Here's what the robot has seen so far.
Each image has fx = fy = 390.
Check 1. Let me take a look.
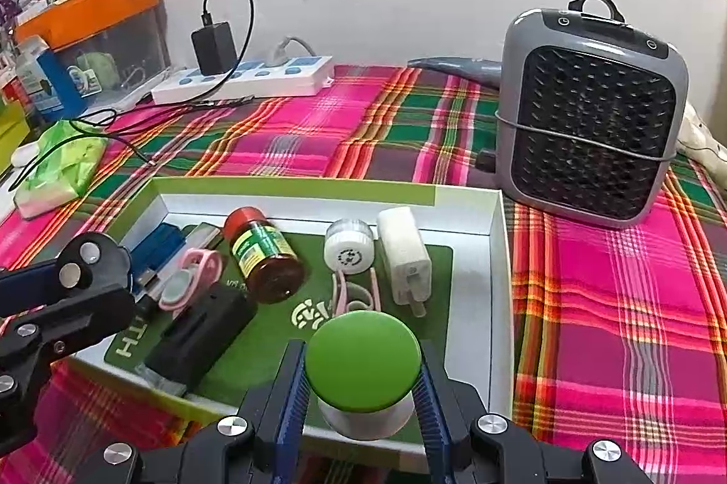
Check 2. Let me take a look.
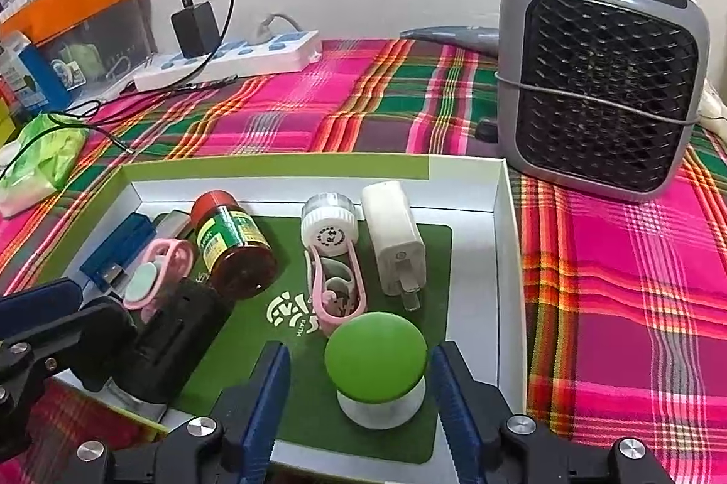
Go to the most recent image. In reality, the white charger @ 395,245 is 2 cm wide.
